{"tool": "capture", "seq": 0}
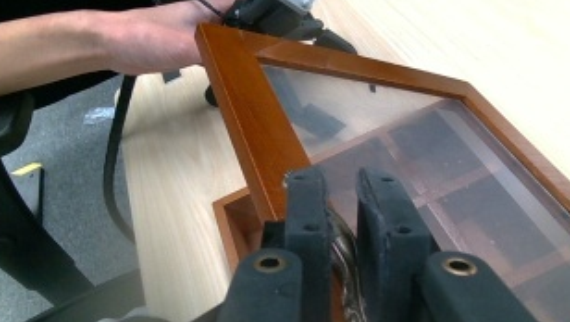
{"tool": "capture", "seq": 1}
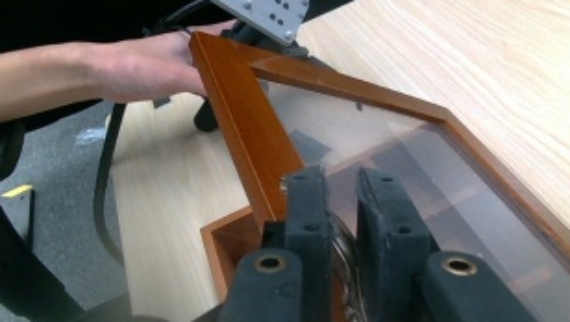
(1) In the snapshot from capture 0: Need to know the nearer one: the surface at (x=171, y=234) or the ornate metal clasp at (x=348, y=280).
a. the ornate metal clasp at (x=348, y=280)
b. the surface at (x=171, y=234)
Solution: a
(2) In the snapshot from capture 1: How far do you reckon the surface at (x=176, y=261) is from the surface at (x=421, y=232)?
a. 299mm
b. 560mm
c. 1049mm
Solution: a
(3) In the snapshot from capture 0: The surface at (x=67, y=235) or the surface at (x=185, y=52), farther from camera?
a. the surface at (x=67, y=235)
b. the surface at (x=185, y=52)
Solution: a
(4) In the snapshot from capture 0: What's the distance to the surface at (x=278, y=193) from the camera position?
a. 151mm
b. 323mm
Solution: a
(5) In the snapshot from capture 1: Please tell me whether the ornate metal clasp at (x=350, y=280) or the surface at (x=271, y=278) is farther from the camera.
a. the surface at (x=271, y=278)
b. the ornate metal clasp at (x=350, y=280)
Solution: b
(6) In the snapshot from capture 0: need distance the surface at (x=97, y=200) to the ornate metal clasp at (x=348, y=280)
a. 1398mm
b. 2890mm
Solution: a
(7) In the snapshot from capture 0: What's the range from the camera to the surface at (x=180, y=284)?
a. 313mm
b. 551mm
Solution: a
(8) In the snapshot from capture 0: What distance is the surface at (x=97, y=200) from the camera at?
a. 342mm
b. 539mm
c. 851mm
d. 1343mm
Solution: d
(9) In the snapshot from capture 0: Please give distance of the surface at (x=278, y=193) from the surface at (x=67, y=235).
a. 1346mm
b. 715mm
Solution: a
